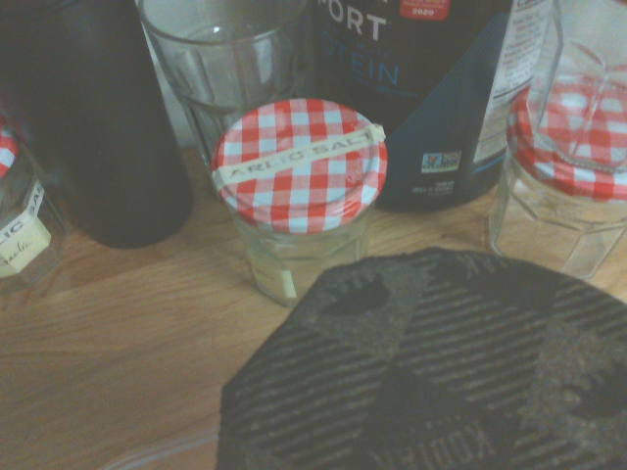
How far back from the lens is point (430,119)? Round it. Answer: 34 cm.
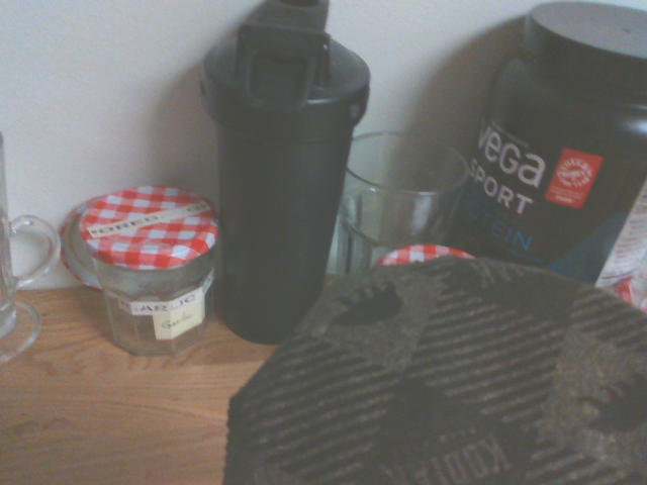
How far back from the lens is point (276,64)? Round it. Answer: 34 cm.
